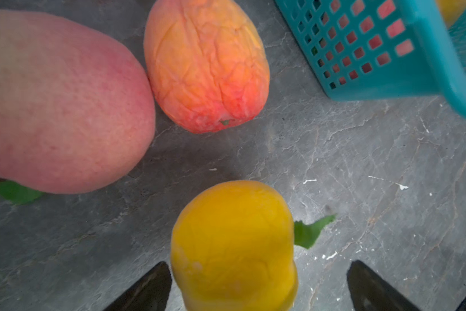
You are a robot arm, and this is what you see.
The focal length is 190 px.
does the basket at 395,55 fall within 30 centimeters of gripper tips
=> Yes.
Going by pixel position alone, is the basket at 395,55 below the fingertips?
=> No.
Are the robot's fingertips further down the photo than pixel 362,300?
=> No.
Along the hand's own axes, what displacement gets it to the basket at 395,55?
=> 7.6 centimeters to the right, 9.1 centimeters up, 5.6 centimeters forward.
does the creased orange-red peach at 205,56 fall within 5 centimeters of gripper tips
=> No.
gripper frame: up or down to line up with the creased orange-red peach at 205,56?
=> Up.
